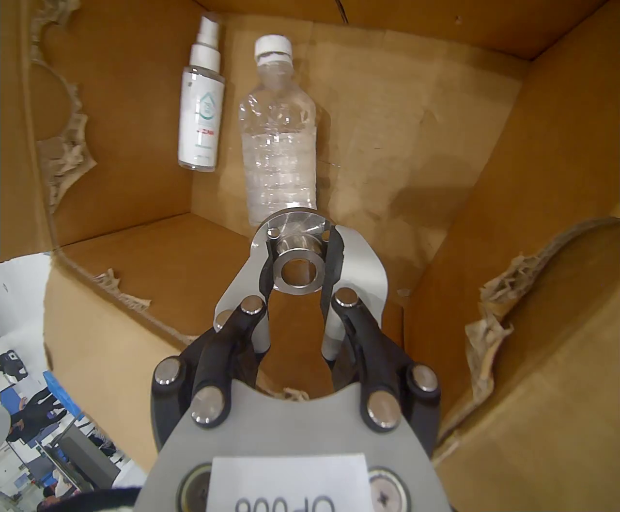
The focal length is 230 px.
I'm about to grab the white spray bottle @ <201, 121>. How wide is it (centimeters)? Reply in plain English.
The white spray bottle @ <201, 121> is roughly 4.0 centimeters across.
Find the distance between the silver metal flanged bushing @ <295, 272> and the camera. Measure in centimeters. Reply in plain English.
Relative to the camera, the silver metal flanged bushing @ <295, 272> sits at a depth of 14.1 centimeters.
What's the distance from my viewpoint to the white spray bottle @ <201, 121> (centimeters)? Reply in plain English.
The estimated depth of the white spray bottle @ <201, 121> from the camera is 22.8 centimeters.
